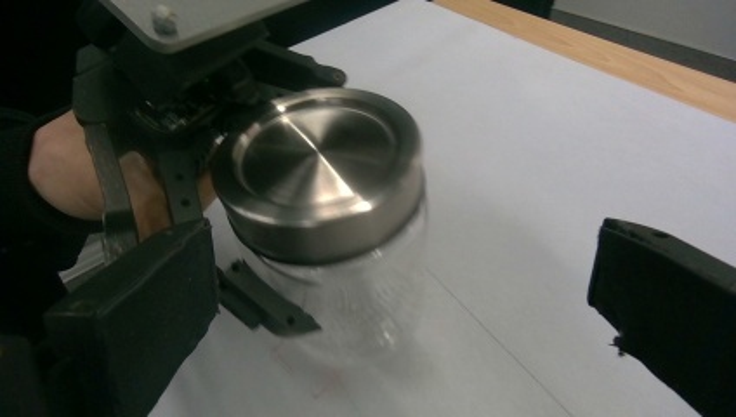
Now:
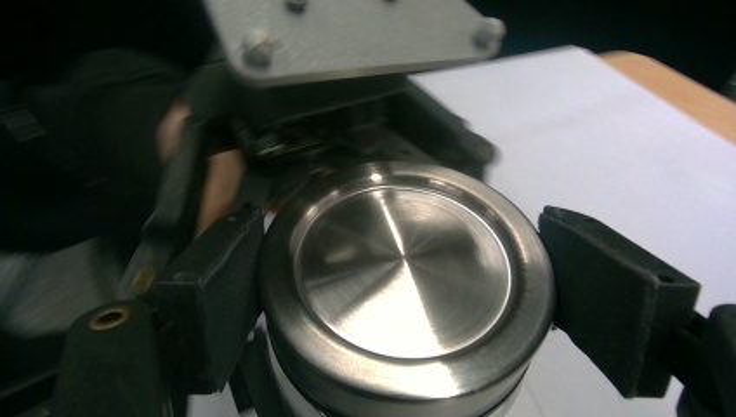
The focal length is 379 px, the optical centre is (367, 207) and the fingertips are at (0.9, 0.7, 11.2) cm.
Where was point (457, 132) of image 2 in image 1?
[310, 67]
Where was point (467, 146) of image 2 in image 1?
[323, 76]
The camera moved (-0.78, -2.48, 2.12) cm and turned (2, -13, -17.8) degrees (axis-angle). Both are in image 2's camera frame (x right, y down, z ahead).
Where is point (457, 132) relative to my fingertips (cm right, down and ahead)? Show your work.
Same point in image 1: (310, 67)
Lens distortion: small
Corrected for the turn = (310, 67) rotated by (-2, 13, 17.8) degrees = (438, 84)
Shift in y = 84 − 132 = -48 px
Pixels from centre = 84 − 207 = -123 px
Depth = (focal length × move down − pixels from centre × move ahead) / shift = (379 × (-2.48) − (-123) × 2.12) / (-48) = (-939.92 − (-260.76)) / (-48) = -679.16 / (-48) = 14.1 cm
Right of the camera = (x − centre x) × depth / focal length = (457 − 367) × 14.1 / 379 = 3.3 cm
Down from the camera = (y − centre y) × depth / focal length = (132 − 207) × 14.1 / 379 = -2.8 cm
Offset = (right, down, depth) − fingertips = (3.3, -2.8, 14.1) − (0.9, 0.7, 11.2) = (2.4, -3.5, 2.9) cm
Is that point where the fingertips would close? no
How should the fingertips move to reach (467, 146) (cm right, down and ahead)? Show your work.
Same point in image 1: (323, 76)
Lens distortion: small
Corrected for the turn = (323, 76) rotated by (-2, 13, 17.8) degrees = (448, 95)
Shift in y = 95 − 146 = -51 px
Pixels from centre = 95 − 207 = -112 px
Depth = (focal length × move down − pixels from centre × move ahead) / shift = (379 × (-2.48) − (-112) × 2.12) / (-51) = (-939.92 − (-237.44)) / (-51) = -702.48 / (-51) = 13.8 cm
Right of the camera = (x − centre x) × depth / focal length = (467 − 367) × 13.8 / 379 = 3.6 cm
Down from the camera = (y − centre y) × depth / focal length = (146 − 207) × 13.8 / 379 = -2.2 cm
Offset = (right, down, depth) − fingertips = (3.6, -2.2, 13.8) − (0.9, 0.7, 11.2) = (2.7, -2.9, 2.6) cm
Is that point where the fingertips would close? no
